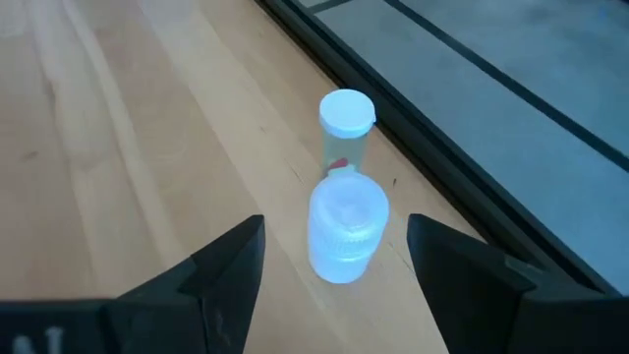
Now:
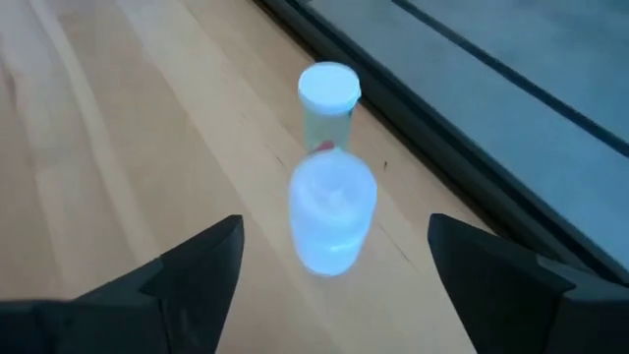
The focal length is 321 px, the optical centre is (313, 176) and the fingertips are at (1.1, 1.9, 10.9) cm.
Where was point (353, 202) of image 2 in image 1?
[366, 219]
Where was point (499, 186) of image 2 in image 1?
[499, 205]
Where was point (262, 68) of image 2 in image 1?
[280, 83]
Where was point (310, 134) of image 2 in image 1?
[327, 154]
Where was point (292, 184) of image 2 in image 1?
[312, 201]
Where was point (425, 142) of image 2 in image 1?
[432, 161]
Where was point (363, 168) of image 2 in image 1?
[377, 189]
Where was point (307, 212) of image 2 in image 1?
[324, 226]
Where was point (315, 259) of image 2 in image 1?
[328, 269]
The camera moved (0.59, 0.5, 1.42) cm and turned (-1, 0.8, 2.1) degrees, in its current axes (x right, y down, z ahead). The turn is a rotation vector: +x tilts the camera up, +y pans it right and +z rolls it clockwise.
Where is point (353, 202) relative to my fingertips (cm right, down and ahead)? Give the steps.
In image 1: (366, 219)
Lens distortion: small
Without the rotation = (366, 219) rotated by (1, -0.8, -2.1) degrees = (363, 211)
Disparity in x = 363 - 353 = 10 px
Pixels from centre = 363 - 313 = 50 px
Depth = (focal length * move right - pixels from centre * move ahead) / disparity = (321 * 0.59 - 50 * 1.42) / 10 = (189.39 - 71) / 10 = 118.39 / 10 = 11.8 cm
Right of the camera = (x - centre x) * depth / focal length = (353 - 313) * 11.8 / 321 = 1.5 cm
Down from the camera = (y - centre y) * depth / focal length = (202 - 176) * 11.8 / 321 = 1.0 cm
From the fingertips = (right, down, depth) - fingertips = (1.5, 1.0, 11.8) - (1.1, 1.9, 10.9) = (0.4, -0.9, 0.9) cm
Would closing now pinch that exact spot? maybe
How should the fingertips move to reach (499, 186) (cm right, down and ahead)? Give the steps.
In image 1: (499, 205)
Lens distortion: small
Without the rotation = (499, 205) rotated by (1, -0.8, -2.1) degrees = (494, 192)
Disparity in y = 192 - 186 = 6 px, too small to triangulate
Estimated depth ≈ 16.2 cm
Right of the camera = (x - centre x) * depth / focal length = (499 - 313) * 16.2 / 321 = 9.4 cm
Down from the camera = (y - centre y) * depth / focal length = (186 - 176) * 16.2 / 321 = 0.5 cm
From the fingertips = (right, down, depth) - fingertips = (9.4, 0.5, 16.2) - (1.1, 1.9, 10.9) = (8.3, -1.4, 5.3) cm
Would closing now pinch that exact spot? no
